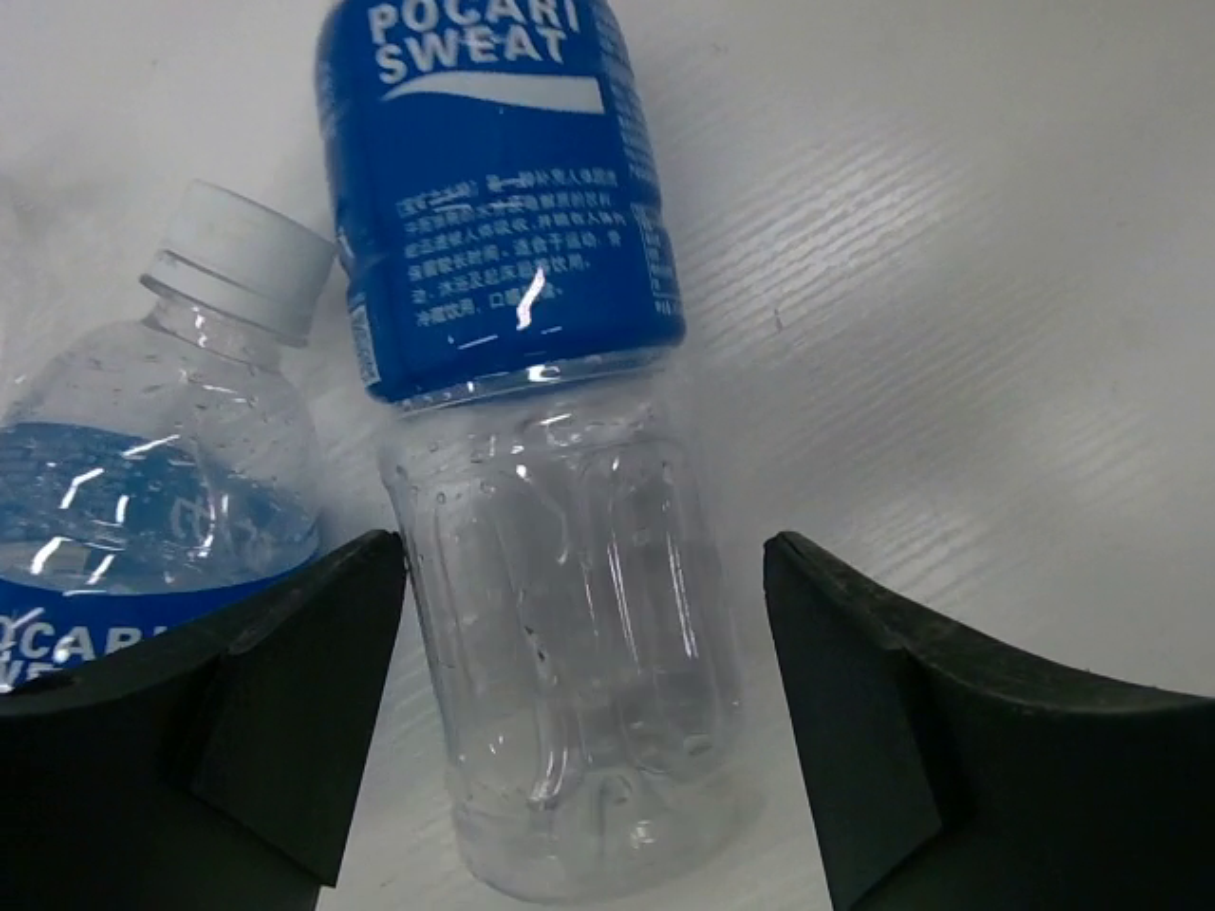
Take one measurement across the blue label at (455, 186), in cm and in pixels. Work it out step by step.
Actual span ~ 5.6 cm
Endpoints: (335, 206), (652, 156)
Apparent span = sqrt((652 - 335)**2 + (206 - 156)**2) = 321 px
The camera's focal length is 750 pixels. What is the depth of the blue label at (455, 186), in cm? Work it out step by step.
Depth = focal length * actual span / apparent span = 750 * 5.6 / 321 = 13.1 cm
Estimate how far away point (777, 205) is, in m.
0.177
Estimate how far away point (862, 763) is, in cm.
9.6
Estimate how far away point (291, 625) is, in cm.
10.0
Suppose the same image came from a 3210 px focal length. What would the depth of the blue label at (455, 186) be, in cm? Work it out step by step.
Depth = focal length * actual span / apparent span = 3210 * 5.6 / 321 = 56.0 cm
